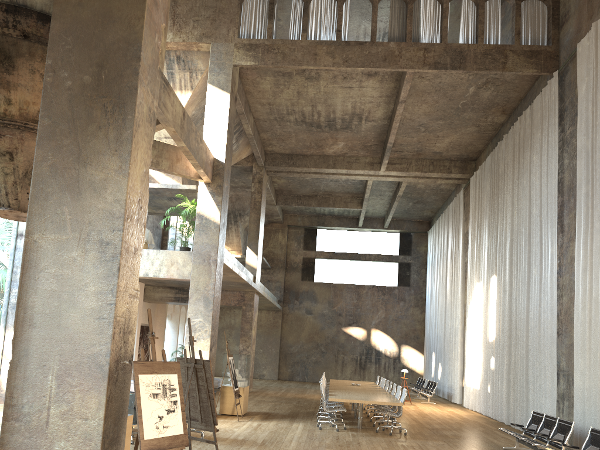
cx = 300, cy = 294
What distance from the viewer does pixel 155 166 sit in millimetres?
11830

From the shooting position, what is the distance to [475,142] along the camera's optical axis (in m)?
18.0

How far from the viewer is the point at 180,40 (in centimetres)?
1314

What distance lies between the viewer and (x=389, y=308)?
94.3ft

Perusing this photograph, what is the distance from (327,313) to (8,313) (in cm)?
1849

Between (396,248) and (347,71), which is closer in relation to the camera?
(347,71)

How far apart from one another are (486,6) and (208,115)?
7.60 m

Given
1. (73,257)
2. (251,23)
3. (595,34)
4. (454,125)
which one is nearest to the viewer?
(73,257)

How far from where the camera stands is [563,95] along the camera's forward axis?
12.1 metres

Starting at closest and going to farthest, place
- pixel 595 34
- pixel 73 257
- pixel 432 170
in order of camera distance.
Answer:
pixel 73 257, pixel 595 34, pixel 432 170

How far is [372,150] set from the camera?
19320 mm

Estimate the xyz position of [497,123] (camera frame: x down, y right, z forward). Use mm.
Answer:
(-5488, 6318, 16499)

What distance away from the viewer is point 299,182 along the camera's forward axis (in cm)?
2360

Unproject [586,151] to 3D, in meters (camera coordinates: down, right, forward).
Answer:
(-2.91, 5.81, 10.46)

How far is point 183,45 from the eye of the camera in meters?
13.3

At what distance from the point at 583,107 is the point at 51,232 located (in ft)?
34.4

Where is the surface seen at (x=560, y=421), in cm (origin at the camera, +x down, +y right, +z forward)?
(229, 470, 929)

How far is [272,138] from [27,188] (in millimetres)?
11838

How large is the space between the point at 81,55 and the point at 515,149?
496 inches

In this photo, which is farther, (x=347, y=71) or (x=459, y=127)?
(x=459, y=127)

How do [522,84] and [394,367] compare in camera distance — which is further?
[394,367]

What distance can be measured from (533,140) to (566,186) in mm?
2367

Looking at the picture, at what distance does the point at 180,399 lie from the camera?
19.0 feet
